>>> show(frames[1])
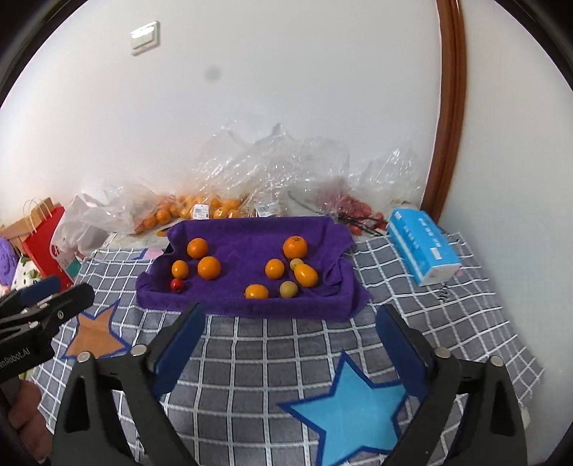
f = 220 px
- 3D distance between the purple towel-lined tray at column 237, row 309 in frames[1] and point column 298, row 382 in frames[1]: 14 centimeters.
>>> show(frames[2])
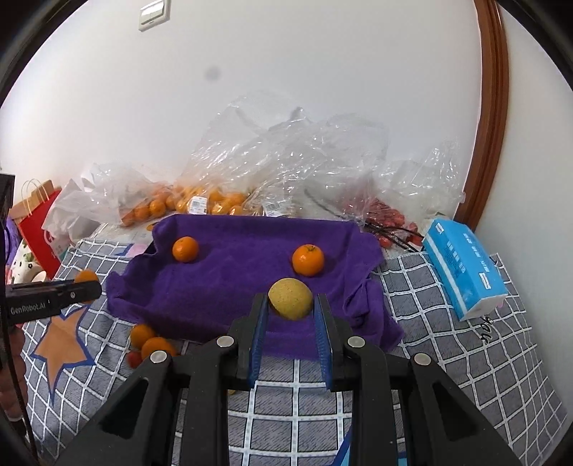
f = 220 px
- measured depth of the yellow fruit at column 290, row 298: 11 centimeters.
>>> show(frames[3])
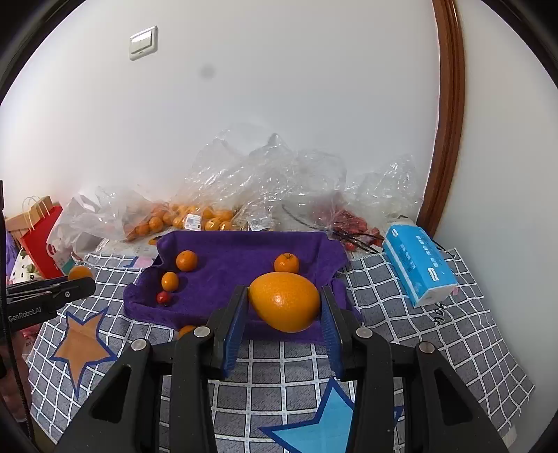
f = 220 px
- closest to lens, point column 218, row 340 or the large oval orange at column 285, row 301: Point column 218, row 340.
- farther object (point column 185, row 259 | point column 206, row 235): Point column 206, row 235.
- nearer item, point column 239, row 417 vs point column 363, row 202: Point column 239, row 417.
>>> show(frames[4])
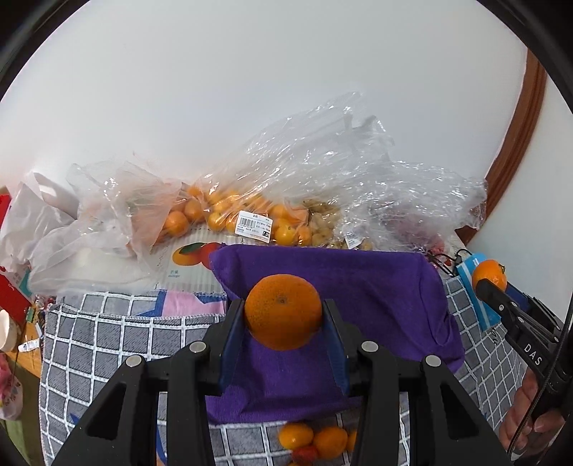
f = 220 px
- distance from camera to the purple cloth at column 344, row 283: 31 centimeters.
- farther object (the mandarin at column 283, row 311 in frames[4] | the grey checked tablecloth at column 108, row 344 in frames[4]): The grey checked tablecloth.
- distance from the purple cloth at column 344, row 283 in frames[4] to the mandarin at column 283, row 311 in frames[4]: 23 centimeters.
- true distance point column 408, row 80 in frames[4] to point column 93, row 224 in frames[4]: 49 centimeters.
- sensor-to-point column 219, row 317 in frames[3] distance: 9 centimeters.
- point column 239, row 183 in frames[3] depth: 47 centimeters.
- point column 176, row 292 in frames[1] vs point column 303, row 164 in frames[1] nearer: Point column 176, row 292 in frames[1].
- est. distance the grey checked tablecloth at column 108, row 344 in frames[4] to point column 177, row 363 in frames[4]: 23 centimeters.
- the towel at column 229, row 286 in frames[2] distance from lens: 28 centimeters.
